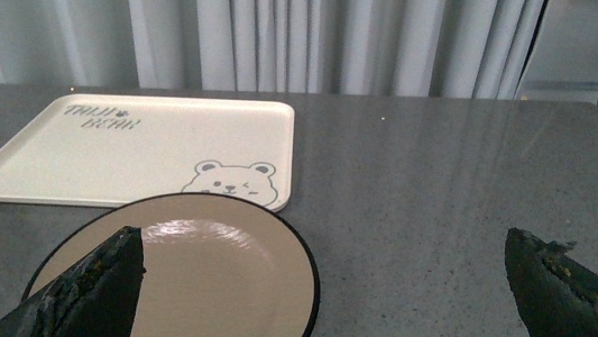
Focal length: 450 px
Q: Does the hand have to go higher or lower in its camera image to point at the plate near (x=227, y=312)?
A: Down.
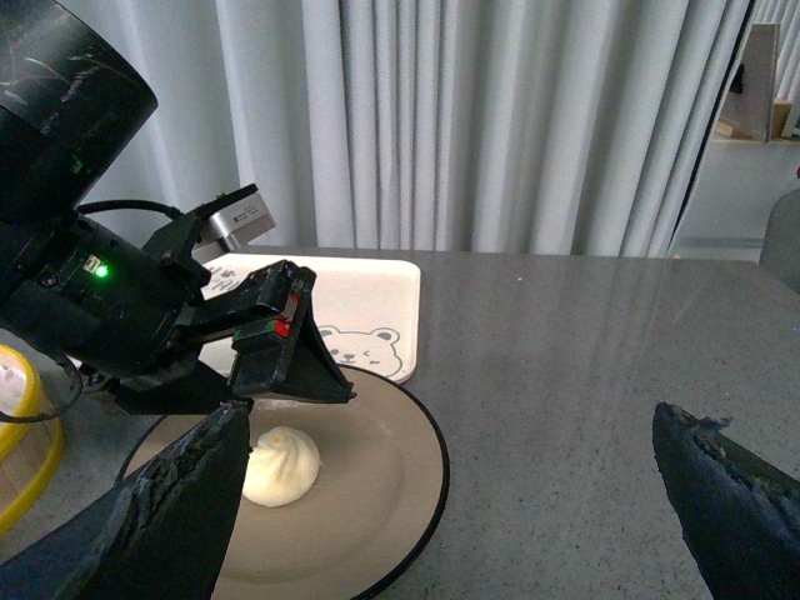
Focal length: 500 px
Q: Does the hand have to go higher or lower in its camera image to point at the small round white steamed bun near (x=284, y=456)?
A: Down.
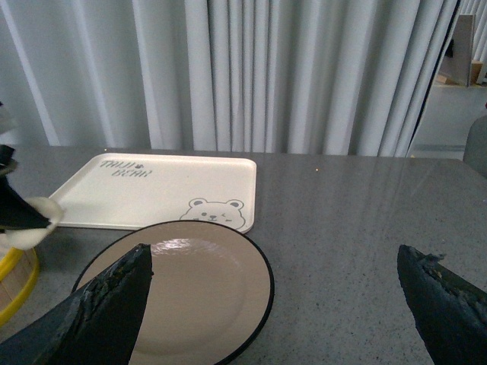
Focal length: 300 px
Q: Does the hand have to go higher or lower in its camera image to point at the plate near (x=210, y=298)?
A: Down.
